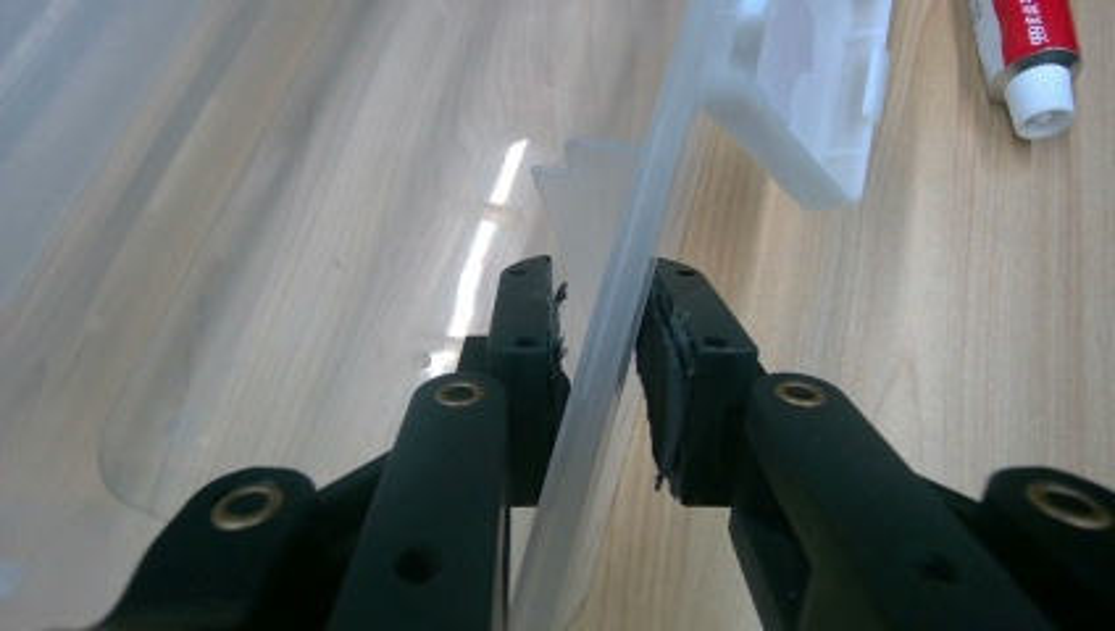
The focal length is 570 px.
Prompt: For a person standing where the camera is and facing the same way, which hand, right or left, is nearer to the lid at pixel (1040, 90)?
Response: right

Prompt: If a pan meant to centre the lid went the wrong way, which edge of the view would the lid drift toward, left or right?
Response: right

